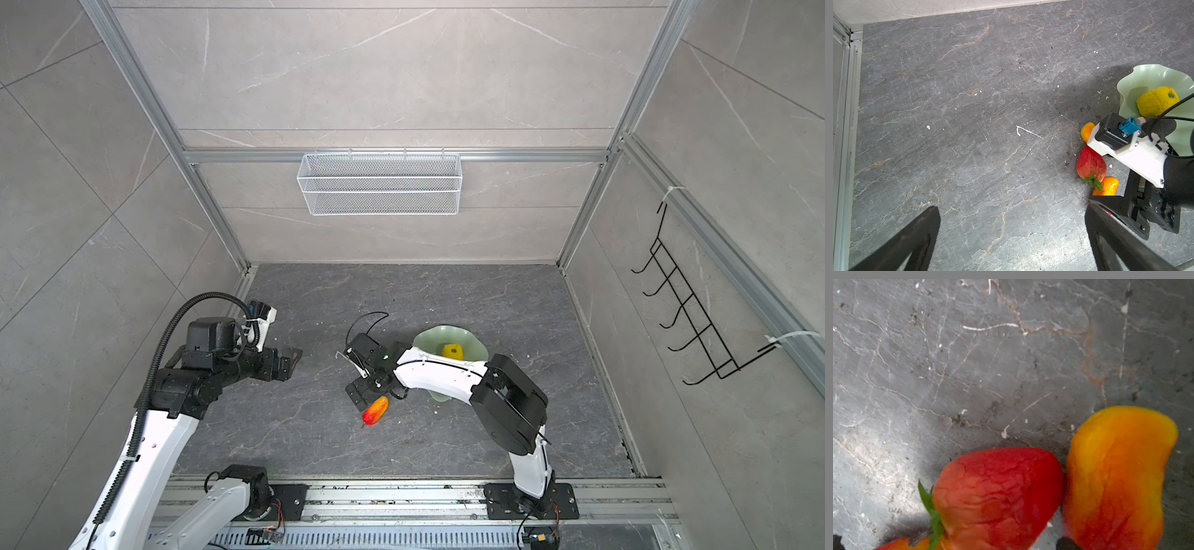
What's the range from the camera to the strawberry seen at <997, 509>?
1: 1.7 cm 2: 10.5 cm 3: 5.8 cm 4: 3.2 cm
2
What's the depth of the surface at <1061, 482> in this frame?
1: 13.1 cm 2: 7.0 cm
1
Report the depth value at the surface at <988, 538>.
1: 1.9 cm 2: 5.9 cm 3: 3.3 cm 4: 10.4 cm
4
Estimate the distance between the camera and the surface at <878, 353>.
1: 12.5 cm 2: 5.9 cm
1
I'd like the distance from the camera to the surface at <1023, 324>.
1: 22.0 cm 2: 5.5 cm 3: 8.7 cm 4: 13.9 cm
4
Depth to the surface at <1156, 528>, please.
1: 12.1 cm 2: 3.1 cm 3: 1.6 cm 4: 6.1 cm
1
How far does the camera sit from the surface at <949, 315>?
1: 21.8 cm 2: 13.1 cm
2
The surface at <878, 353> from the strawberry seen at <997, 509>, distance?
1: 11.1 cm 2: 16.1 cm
1
